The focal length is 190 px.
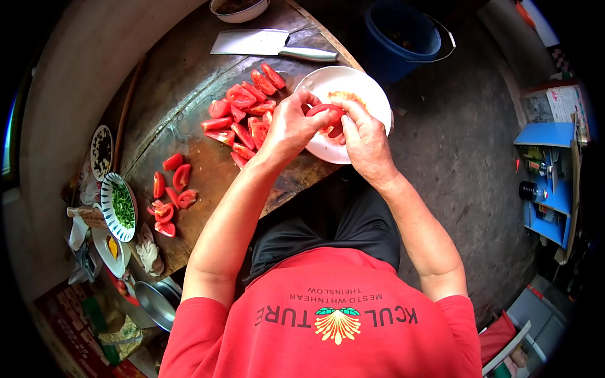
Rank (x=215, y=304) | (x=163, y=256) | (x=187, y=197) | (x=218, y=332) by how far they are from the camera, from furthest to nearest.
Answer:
(x=163, y=256), (x=187, y=197), (x=215, y=304), (x=218, y=332)

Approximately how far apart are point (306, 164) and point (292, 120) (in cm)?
13.7

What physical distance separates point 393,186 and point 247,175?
185 millimetres

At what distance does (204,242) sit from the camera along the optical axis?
23.4 cm

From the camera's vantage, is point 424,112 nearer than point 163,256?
No

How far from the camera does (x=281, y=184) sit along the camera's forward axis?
370 millimetres

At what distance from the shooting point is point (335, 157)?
33.6cm

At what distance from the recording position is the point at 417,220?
22.9 centimetres

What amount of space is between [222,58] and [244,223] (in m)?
0.365

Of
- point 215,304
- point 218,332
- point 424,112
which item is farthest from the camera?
point 424,112

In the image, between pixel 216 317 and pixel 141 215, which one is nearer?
pixel 216 317

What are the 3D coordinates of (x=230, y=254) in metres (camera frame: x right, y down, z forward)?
(-0.098, 0.090, 0.250)

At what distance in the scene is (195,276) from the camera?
0.223 m

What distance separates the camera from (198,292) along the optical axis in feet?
0.671

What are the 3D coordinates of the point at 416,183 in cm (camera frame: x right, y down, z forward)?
(61.9, -3.9, 89.8)

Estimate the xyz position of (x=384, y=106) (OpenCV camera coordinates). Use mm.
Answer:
(152, -153, 304)

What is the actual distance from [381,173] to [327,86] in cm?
20.8

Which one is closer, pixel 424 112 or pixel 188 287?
pixel 188 287

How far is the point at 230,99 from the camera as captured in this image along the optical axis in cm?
32.4

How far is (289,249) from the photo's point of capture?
16.58 inches

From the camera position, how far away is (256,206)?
25.5cm

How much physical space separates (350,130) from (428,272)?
25.7cm

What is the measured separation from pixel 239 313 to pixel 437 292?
0.936 feet
